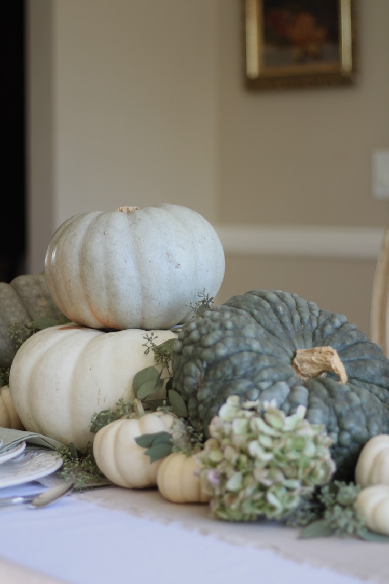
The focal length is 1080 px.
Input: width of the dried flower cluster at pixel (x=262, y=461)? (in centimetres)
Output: About 15.6 cm across.
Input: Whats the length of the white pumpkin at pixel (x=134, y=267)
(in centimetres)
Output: Best guess, 26.5 cm.
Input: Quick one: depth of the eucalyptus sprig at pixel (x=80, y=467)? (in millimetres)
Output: Depth: 1511 mm.
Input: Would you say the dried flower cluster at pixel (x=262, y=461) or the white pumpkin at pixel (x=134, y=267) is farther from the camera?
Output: The white pumpkin is further away.
